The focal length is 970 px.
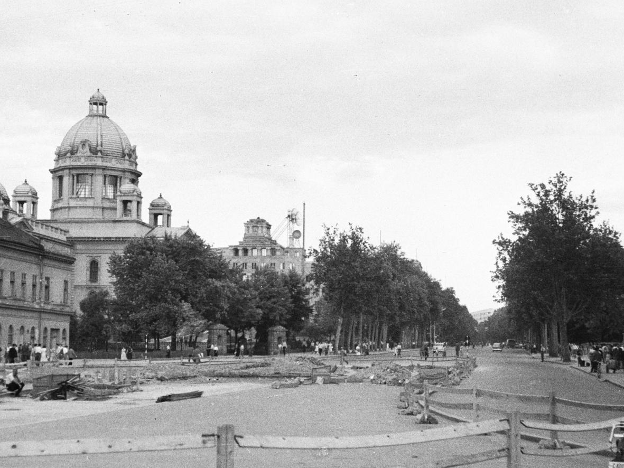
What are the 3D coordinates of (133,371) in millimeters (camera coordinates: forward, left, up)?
(54758, 10016, -7695)

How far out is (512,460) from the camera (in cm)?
1000

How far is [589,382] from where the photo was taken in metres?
43.8

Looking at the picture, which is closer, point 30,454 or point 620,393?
point 30,454

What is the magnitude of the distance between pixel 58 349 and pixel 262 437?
70594 mm

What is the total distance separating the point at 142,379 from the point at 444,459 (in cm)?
3791

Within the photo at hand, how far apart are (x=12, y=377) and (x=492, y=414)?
19.4 m

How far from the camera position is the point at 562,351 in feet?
256

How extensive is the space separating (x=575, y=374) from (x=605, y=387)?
15270 millimetres

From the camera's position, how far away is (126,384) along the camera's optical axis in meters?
38.2

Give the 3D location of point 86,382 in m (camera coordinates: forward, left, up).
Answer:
(35.13, 8.11, -5.35)

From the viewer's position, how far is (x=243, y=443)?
819 cm

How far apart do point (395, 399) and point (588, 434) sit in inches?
583

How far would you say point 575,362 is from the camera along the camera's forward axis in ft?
251

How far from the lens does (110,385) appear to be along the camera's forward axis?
35.9 metres

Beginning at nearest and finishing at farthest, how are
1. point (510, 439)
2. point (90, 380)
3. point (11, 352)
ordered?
point (510, 439) < point (90, 380) < point (11, 352)

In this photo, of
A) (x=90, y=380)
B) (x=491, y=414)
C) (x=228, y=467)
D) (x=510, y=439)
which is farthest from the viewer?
(x=90, y=380)

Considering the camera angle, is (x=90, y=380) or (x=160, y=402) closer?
(x=160, y=402)

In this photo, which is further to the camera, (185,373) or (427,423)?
(185,373)

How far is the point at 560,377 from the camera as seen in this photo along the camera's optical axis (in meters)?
48.2

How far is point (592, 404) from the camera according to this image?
15498 mm

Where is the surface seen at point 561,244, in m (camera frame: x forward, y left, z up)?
(79.56, -20.45, -0.89)

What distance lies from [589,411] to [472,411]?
317 cm
